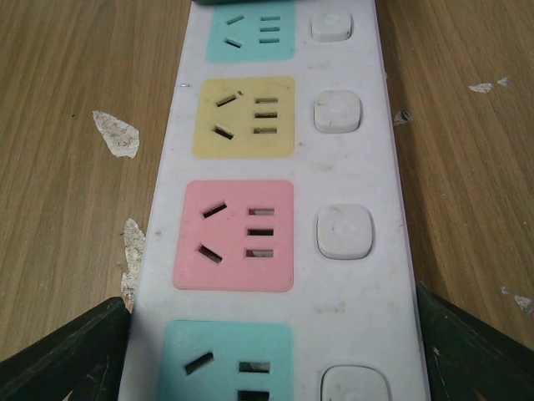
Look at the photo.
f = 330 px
Grasp planning: width of the rounded-square white button seen at <344, 225>? -> 1.5 cm
2 cm of clearance, enough for the pink outlet square seen at <236, 229>? (yes/no) -> no
For the socket seen at <245, 116>, is its width over 8 cm? (yes/no) -> no
Compute the depth of the rounded-square white button seen at <344, 225> in camera coordinates. -> 9.2 cm
dist the socket seen at <245, 116> to the teal outlet square seen at <212, 359>? -> 7.5 cm
What's the 3D distance the pink outlet square seen at <236, 229> to the rounded-square white button seen at <344, 225>? -> 3.1 cm
